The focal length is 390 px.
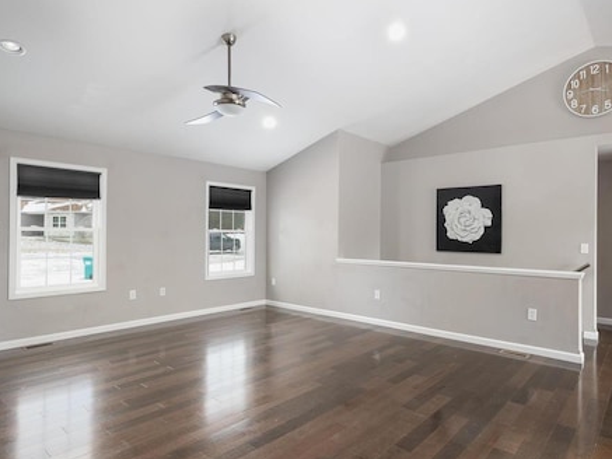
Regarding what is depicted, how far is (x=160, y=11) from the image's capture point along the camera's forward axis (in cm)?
327

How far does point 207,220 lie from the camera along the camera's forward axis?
6.40m

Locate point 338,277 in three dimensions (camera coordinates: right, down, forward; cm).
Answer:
(53, 76, 600)

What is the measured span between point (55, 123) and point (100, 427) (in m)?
3.49

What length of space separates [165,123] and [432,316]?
164 inches

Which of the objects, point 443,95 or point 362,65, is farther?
point 443,95

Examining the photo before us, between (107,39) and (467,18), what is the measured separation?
3.37 metres

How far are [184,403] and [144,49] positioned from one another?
121 inches

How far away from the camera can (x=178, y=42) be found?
143 inches

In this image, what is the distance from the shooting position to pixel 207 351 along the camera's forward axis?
171 inches

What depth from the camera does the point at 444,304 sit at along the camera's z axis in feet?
15.7

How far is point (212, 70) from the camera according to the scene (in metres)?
4.06

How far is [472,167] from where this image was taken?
5.71m

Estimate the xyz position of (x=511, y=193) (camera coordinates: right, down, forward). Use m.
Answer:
(2.93, -0.50, 5.29)

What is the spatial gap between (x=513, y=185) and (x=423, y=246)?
1659mm

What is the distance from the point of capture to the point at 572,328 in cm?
379

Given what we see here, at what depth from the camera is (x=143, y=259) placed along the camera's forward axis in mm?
5652

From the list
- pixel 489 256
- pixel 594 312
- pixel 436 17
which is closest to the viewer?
pixel 436 17

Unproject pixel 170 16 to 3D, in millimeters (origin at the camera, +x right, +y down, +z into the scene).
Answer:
(-1099, -1752, 3326)

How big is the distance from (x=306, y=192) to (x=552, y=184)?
3.59 meters

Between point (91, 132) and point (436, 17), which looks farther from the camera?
point (91, 132)

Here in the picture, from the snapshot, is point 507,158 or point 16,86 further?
point 507,158

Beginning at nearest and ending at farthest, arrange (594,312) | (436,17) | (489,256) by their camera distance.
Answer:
(436,17)
(594,312)
(489,256)
